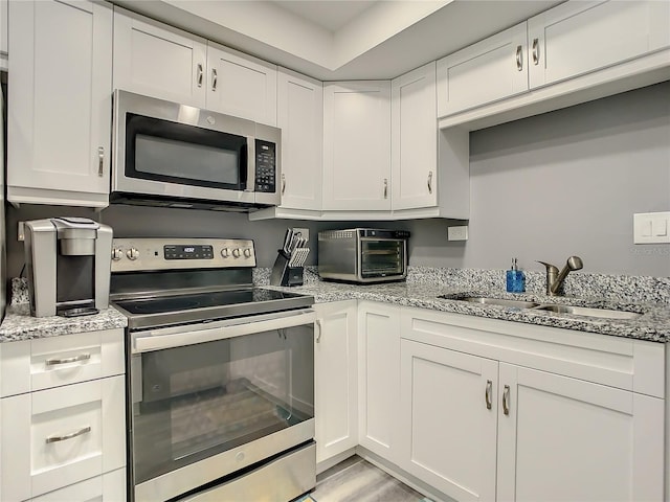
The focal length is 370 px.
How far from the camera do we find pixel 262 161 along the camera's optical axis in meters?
1.91

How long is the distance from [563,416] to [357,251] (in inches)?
50.0

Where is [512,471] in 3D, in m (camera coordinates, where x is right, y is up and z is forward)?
(0.64, -0.80, 1.34)

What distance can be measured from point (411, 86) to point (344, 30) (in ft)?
1.57

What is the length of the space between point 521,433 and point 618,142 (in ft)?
4.29

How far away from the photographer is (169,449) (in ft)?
4.35

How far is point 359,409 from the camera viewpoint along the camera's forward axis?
1936 millimetres

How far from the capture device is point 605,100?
167 cm

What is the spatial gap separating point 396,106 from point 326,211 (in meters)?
0.76

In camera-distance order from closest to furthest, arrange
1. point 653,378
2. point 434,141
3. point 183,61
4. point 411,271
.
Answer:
point 653,378 → point 183,61 → point 434,141 → point 411,271

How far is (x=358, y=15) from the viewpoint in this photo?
1.94m

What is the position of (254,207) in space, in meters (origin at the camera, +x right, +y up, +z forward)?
(-0.44, 0.24, 2.05)

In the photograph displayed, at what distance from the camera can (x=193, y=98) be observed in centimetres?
173

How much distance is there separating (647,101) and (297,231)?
1.75 m

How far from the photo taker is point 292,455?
5.41ft

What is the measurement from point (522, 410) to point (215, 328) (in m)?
1.16

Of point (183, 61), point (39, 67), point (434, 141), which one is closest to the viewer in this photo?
point (39, 67)

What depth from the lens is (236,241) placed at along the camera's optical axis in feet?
6.84

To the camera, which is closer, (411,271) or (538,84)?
(538,84)

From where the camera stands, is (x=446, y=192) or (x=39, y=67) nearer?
(x=39, y=67)

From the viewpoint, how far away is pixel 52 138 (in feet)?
4.59

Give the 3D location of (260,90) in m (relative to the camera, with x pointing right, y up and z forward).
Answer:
(-0.40, 0.85, 1.96)

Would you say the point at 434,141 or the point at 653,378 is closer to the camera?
the point at 653,378
